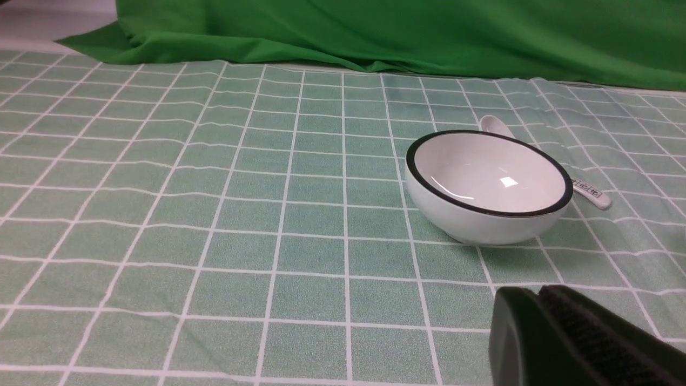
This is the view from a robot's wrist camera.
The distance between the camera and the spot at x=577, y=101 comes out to 58.3 centimeters.
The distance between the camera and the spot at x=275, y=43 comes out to 60.9 centimeters.
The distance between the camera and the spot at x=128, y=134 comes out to 44.1 centimeters.
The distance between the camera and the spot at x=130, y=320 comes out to 27.2 centimeters.
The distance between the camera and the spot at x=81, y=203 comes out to 35.5 centimeters.
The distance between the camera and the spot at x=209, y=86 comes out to 54.1 centimeters.
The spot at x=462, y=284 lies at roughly 31.7 centimeters from the camera.
